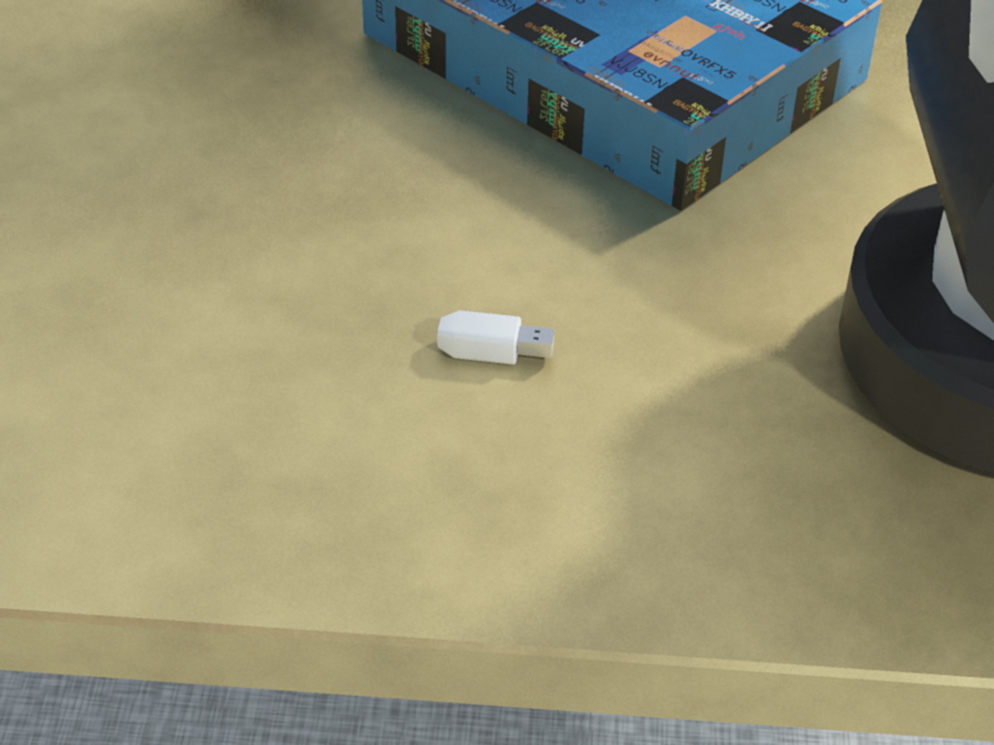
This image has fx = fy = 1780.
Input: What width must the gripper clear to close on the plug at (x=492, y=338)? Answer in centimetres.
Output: approximately 1.6 cm
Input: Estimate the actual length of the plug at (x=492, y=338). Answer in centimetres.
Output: approximately 3.9 cm
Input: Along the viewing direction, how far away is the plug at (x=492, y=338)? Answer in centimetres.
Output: approximately 60.0 cm
